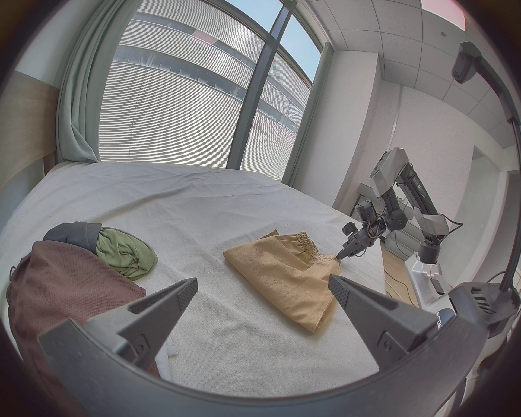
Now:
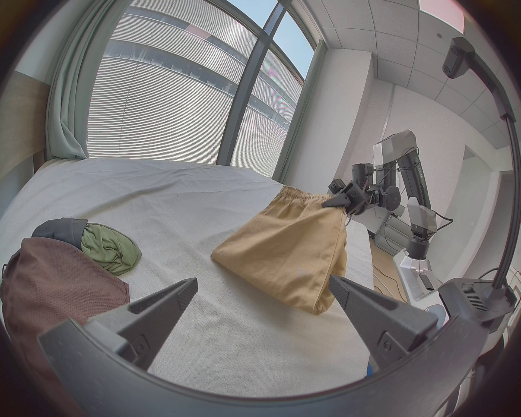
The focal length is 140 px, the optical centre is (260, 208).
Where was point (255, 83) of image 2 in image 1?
[264, 87]
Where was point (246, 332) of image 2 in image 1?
[264, 337]
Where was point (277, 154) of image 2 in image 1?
[286, 158]
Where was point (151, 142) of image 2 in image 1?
[163, 146]
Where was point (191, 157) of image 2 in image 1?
[201, 160]
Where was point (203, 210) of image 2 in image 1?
[217, 215]
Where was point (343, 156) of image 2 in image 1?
[353, 159]
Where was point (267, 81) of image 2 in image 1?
[274, 84]
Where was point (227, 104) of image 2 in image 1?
[235, 108]
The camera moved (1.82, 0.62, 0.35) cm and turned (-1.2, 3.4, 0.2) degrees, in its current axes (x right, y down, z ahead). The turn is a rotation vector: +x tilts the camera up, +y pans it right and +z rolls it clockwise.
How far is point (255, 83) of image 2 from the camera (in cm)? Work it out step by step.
In image 1: (264, 87)
Lens distortion: too large to triangulate
Estimated depth ≈ 124.7 cm
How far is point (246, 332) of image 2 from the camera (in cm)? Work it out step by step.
In image 1: (264, 337)
Lens distortion: too large to triangulate
Estimated depth ≈ 18.0 cm
